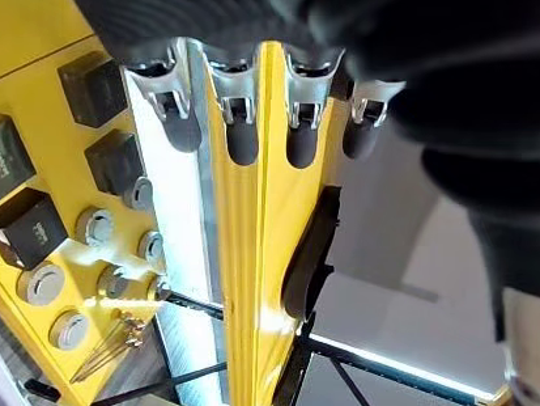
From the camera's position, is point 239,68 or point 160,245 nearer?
point 239,68

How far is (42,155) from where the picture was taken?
0.730 meters

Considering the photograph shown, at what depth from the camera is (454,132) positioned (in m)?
0.065

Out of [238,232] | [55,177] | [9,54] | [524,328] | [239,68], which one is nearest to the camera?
[524,328]

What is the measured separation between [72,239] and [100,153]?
0.182m

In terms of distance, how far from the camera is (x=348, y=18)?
0.214 ft

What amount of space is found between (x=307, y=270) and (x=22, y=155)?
477mm

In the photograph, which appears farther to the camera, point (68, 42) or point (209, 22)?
point (68, 42)

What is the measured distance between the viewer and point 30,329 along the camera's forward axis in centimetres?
79.6

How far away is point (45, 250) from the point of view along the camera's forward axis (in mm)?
734

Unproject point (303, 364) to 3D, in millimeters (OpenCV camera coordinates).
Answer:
(87, 407, 987)

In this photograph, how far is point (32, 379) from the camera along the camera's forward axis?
1.089 meters

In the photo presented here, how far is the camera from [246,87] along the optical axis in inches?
5.67

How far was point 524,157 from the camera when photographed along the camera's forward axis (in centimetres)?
6.1

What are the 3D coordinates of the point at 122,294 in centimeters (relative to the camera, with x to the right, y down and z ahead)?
(-38.3, 23.9, 105.9)

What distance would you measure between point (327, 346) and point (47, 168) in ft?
3.238

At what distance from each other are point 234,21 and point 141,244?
3.522 ft

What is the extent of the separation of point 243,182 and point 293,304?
327mm

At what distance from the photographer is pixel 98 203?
0.899m

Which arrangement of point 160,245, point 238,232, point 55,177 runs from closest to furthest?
point 238,232, point 55,177, point 160,245

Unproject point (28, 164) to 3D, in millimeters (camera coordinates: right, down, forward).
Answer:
(-381, -58, 673)

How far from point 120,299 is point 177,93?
1.031 meters
